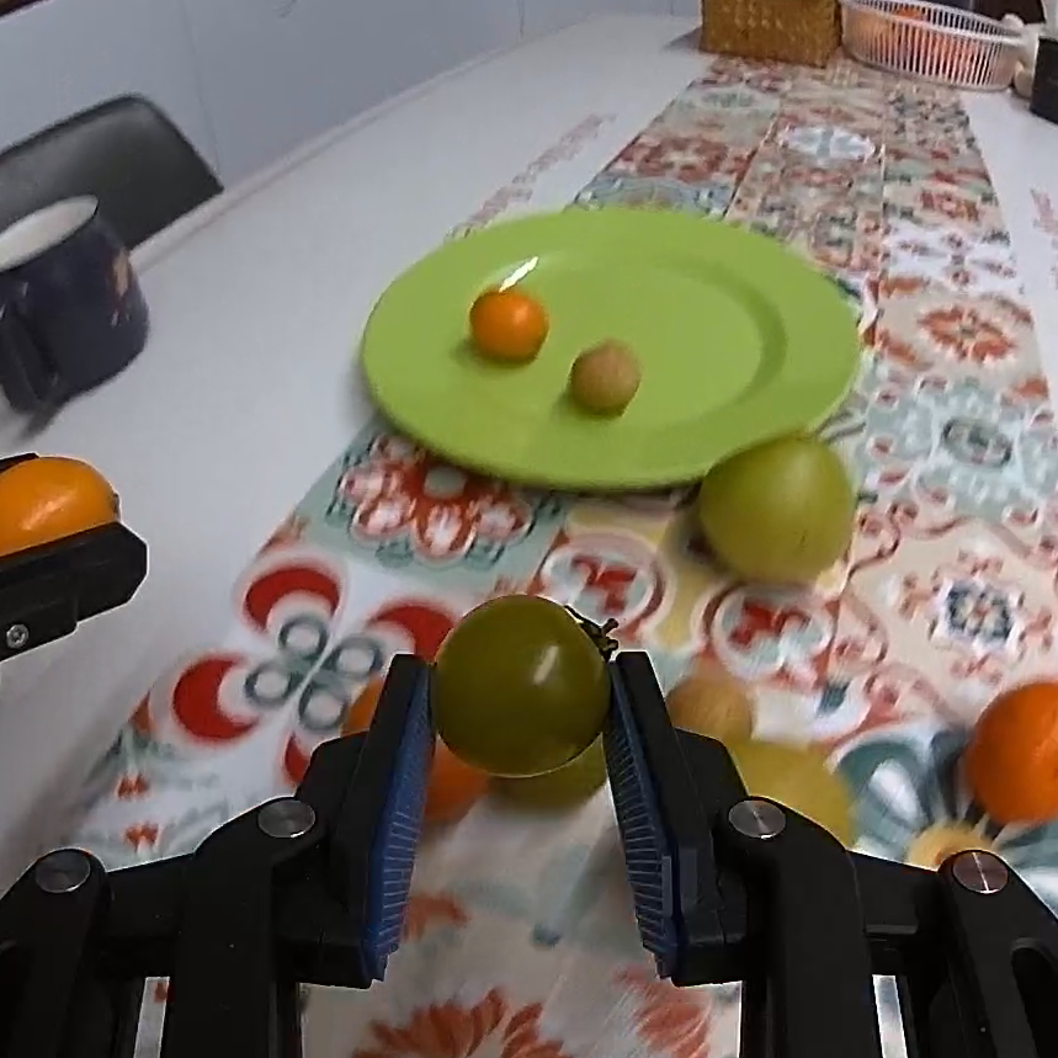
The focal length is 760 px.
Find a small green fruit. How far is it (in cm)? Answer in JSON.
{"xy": [524, 702], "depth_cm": 10.7}
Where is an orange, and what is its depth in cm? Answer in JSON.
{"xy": [41, 505], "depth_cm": 13.3}
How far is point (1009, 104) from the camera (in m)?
0.681
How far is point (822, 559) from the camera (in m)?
0.214
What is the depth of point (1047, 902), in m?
0.144
